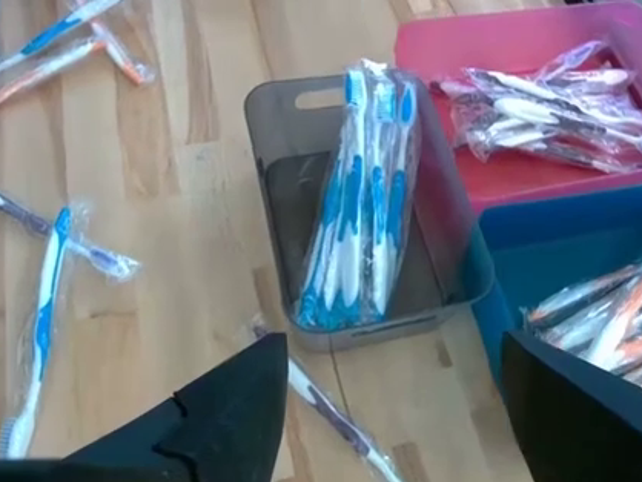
[request] In a selfie-style mirrored version of this photo, is the pink tray at (509, 40) on the right side?
[reply] No
[request] Looking at this photo's reflection in a mirror, which side of the picture is the toothbrush at (17, 427) on, left or right?
[reply] Right
